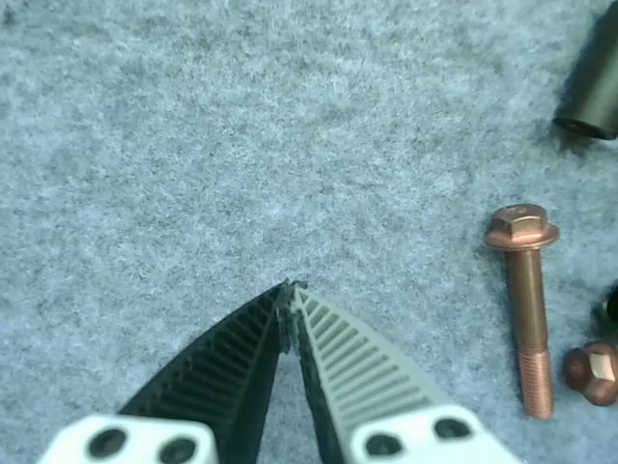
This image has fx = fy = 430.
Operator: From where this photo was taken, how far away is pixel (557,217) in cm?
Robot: 14.0 cm
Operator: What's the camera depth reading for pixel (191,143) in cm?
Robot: 14.1 cm
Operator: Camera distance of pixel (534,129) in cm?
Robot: 13.4 cm
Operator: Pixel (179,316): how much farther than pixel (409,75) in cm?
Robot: 2.1 cm
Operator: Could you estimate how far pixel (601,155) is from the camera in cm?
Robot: 13.5 cm
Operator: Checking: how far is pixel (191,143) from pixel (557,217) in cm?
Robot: 12.0 cm
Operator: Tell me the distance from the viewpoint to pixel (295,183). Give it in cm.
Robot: 14.2 cm
